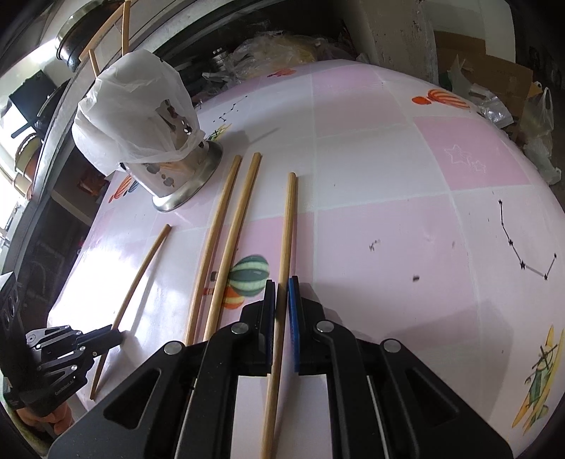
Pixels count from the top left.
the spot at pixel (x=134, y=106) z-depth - 13.4 cm
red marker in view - no
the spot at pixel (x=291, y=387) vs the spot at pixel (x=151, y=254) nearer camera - the spot at pixel (x=291, y=387)
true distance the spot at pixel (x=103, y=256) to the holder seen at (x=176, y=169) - 21.8 cm
